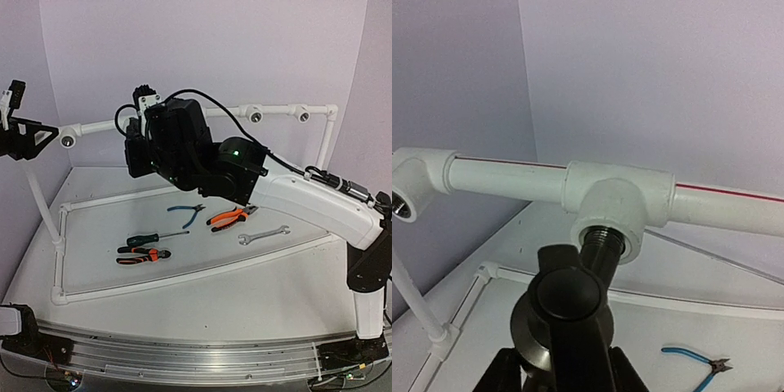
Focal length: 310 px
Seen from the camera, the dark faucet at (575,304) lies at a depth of 3 inches.
